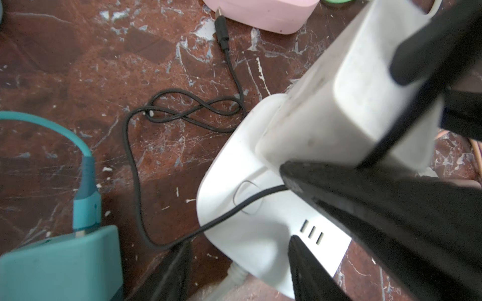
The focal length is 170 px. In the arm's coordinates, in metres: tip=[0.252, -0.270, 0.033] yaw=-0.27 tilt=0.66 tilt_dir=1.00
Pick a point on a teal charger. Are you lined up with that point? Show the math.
Teal charger: at (69, 267)
Going straight down, the gripper lands at: (238, 247)
Offset right in the image ≈ -0.080 m
Offset up in the image ≈ -0.002 m
Image right, in the arm's axes = (cos(yaw), sin(yaw)) = (cos(-0.27), sin(-0.27)) = (0.964, -0.267)
Image up, in the arm's axes = (-sin(yaw), cos(yaw)) = (0.267, 0.964)
Move = offset right × image right + offset up × image up = -0.080 × (0.964, -0.267) + (-0.002) × (0.267, 0.964) = (-0.078, 0.019) m
Target = tip + move = (0.252, -0.270) + (-0.078, 0.019) = (0.174, -0.251) m
Length of the move = √((-0.078)² + 0.019²) = 0.080 m
Lined up (within 0.02 m)? 0.080 ≥ 0.02, so no
